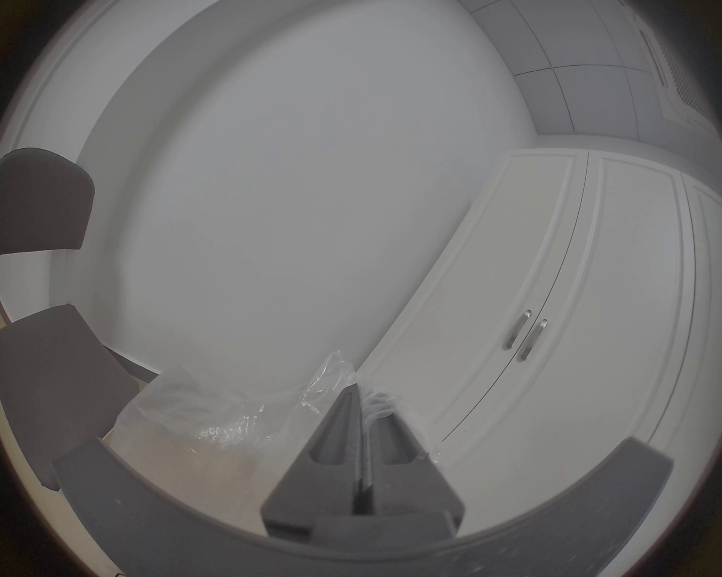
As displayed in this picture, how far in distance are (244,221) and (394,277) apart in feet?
2.146

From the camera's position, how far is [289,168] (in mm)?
557

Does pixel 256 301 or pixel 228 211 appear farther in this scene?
pixel 256 301

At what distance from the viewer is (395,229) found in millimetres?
804

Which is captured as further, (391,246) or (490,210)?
(391,246)

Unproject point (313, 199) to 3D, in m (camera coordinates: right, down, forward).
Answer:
(-0.163, -0.314, 0.629)

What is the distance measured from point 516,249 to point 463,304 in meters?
0.227

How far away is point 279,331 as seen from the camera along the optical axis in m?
0.756

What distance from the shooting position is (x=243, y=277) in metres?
0.625

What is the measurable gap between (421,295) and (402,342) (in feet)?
0.572

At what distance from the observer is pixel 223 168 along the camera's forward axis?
46.8cm

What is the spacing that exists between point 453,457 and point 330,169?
91.4 centimetres

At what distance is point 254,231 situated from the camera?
58.7 cm

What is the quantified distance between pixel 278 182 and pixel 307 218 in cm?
15.7

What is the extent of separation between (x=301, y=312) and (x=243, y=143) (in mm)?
640

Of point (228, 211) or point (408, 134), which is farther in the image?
point (408, 134)

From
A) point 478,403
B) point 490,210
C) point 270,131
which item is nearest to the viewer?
point 478,403

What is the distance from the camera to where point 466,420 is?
37.1 centimetres

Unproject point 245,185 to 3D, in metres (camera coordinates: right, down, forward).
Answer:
(-0.367, -0.332, 0.519)

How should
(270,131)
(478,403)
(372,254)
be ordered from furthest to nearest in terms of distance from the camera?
1. (372,254)
2. (270,131)
3. (478,403)

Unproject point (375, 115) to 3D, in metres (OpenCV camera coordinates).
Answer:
(0.054, -0.654, 0.579)

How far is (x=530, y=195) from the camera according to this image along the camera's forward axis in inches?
18.96

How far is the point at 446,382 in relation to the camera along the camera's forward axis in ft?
1.495
